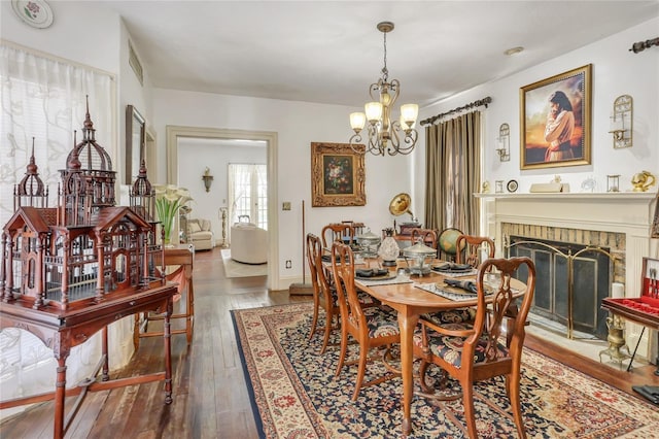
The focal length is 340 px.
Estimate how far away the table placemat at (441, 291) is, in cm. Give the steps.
Endpoints: (415, 284), (472, 299)
True size ≈ 33.2 cm
Size in the image = √((472 − 415)² + (299 − 284)²) = 59 px
Distance from the camera = focal length × true size ÷ size in the image = 340 × 33.2 ÷ 59 = 191.3 cm
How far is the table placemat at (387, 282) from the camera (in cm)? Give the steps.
Endpoints: (355, 282), (410, 278)
True size ≈ 35.7 cm
Size in the image = √((410 − 355)² + (282 − 278)²) = 55 px
Distance from the camera = focal length × true size ÷ size in the image = 340 × 35.7 ÷ 55 = 220.7 cm
